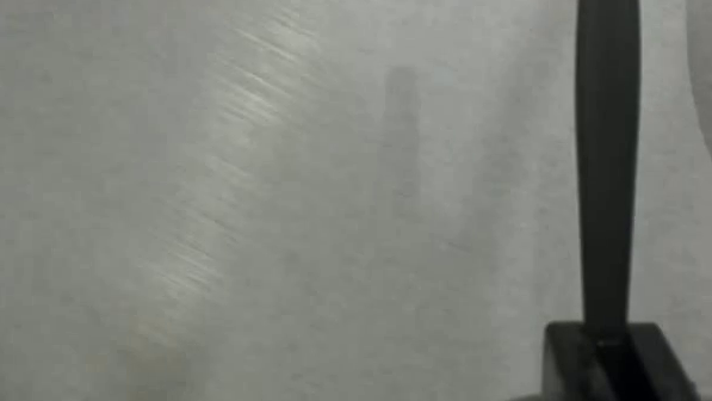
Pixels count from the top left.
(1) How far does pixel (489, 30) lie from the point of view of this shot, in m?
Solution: It's about 0.258 m away.
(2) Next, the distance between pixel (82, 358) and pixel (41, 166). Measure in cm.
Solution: Best guess: 6.2 cm.
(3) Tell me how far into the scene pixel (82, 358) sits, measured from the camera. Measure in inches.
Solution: Maybe 11.2 in.
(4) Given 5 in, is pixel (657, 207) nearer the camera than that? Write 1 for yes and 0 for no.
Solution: 0
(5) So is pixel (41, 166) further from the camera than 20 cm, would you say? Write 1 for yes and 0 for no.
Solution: 1
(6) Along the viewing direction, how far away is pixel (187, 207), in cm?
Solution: It's 27.6 cm away.
